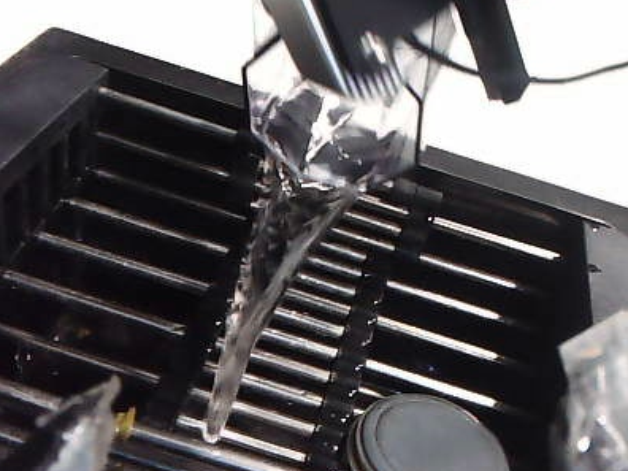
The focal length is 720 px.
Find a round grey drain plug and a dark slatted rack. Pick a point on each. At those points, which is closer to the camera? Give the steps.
Round grey drain plug: pixel (427, 454), depth: about 34.2 cm
Dark slatted rack: pixel (473, 279), depth: about 44.7 cm
Depths: 34.2 < 44.7
Closer to the camera: round grey drain plug
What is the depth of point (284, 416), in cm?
36.0
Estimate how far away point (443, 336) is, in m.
0.42
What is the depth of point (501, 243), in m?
0.43
